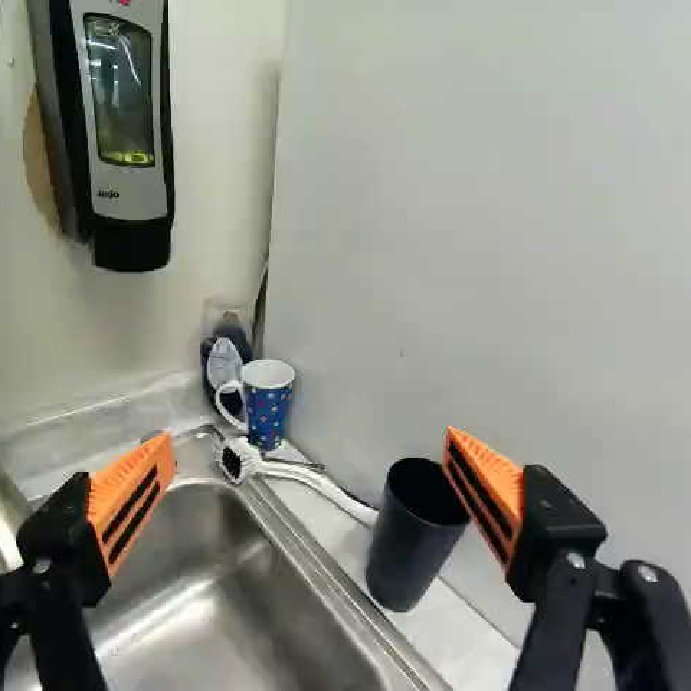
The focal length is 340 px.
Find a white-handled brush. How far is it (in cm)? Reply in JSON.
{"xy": [239, 461], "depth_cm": 52.8}
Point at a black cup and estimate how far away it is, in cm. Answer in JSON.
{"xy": [415, 539], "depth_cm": 33.6}
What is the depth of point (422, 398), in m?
0.407
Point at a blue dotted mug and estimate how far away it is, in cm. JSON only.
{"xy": [265, 385], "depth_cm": 55.2}
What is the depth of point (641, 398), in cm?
26.0
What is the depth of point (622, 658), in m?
0.094
